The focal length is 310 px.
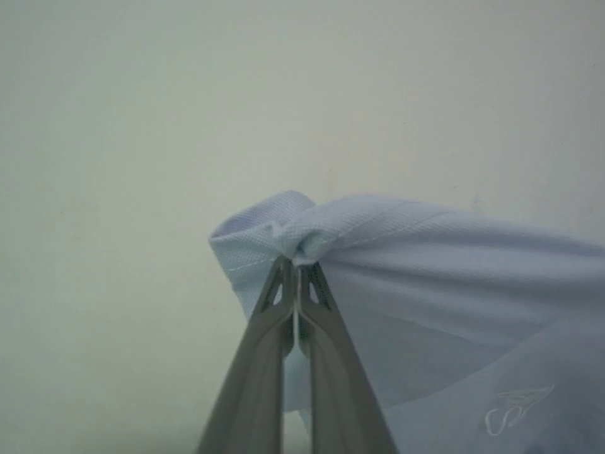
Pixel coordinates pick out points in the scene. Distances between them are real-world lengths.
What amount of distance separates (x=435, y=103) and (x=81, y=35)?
15.21 inches

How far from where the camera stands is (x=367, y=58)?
0.341 metres

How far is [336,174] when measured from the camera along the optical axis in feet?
0.843

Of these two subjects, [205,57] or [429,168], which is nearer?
[205,57]

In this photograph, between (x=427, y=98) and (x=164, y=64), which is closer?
(x=164, y=64)

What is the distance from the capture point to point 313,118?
326mm

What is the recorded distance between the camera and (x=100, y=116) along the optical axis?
24.9 centimetres

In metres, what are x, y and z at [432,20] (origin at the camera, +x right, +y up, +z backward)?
(0.147, 0.234, -0.336)

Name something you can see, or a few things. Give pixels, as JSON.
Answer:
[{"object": "small white script logo", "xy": [518, 410]}, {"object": "garment", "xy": [471, 265]}]

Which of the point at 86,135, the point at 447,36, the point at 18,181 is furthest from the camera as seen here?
the point at 447,36

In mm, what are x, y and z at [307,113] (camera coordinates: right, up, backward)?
(5, 121, -326)

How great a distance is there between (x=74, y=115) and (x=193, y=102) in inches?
3.88

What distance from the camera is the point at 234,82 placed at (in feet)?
1.026

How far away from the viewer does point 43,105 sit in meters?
0.261

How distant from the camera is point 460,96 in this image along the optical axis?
365 mm

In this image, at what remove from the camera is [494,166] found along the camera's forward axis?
1.247 feet

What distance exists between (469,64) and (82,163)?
1.375 feet

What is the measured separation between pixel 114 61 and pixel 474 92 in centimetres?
40.7
